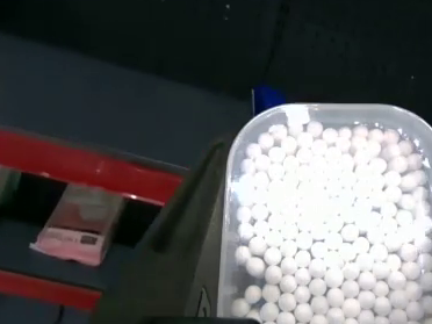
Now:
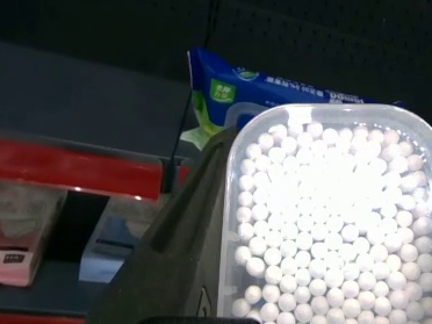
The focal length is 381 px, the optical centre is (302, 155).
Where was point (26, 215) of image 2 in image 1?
[100, 202]
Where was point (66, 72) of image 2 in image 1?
[144, 89]
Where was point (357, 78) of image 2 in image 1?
[415, 99]
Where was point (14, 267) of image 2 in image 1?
[88, 248]
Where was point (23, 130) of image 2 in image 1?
[106, 146]
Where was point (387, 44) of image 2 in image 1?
out of view
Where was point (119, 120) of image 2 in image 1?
[186, 139]
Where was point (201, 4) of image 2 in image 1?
[268, 22]
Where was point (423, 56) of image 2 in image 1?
out of view
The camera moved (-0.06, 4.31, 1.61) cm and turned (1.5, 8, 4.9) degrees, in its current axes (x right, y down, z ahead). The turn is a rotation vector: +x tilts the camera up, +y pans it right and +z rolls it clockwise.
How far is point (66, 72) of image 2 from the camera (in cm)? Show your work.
Match in image 1: (144, 89)
Lens distortion: small
Corrected for the turn = (144, 89) rotated by (-1.5, -8, -4.9) degrees = (73, 112)
Shift in y = 112 − 72 = 40 px
Pixels from centre = 112 − 155 = -43 px
Depth = (focal length × move down − pixels from centre × move ahead) ÷ shift = (381 × 4.31 − (-43) × 1.61) ÷ 40 = (1642.11 − (-69.23)) ÷ 40 = 1711.34 ÷ 40 = 42.8 cm
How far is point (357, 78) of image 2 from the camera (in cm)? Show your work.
Match in image 1: (415, 99)
Lens distortion: small
Corrected for the turn = (415, 99) rotated by (-1.5, -8, -4.9) degrees = (354, 104)
Shift in y = 104 − 78 = 26 px
Pixels from centre = 104 − 155 = -51 px
Depth = (focal length × move down − pixels from centre × move ahead) ÷ shift = (381 × 4.31 − (-51) × 1.61) ÷ 26 = (1642.11 − (-82.11)) ÷ 26 = 1724.22 ÷ 26 = 66.3 cm
